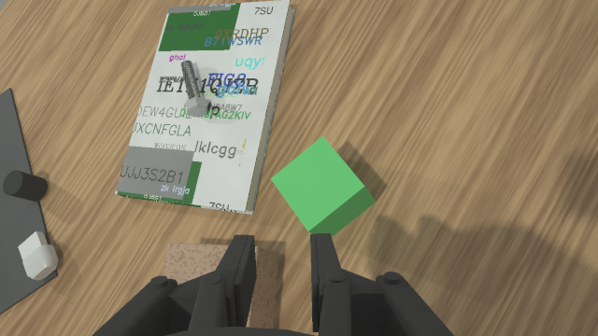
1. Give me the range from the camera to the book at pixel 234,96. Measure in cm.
34.5 centimeters.
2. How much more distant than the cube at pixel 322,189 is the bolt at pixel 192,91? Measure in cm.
8.0 centimeters.
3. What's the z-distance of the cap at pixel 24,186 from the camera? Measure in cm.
37.6 centimeters.
